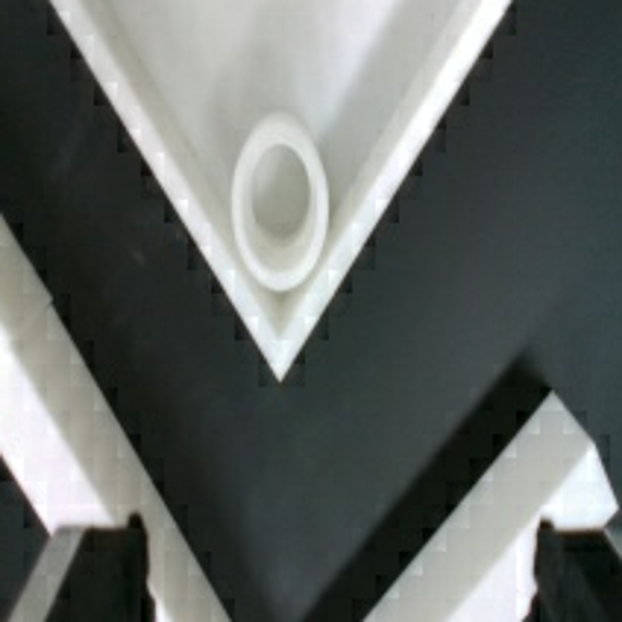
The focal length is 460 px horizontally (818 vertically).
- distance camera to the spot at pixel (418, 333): 0.193 metres
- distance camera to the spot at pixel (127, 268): 0.182 metres
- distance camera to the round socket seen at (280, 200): 0.179 metres
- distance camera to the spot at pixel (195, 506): 0.200 metres
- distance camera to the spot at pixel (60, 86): 0.170 metres
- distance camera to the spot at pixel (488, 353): 0.196 metres
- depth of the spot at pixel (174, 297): 0.185 metres
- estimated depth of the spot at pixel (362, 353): 0.193 metres
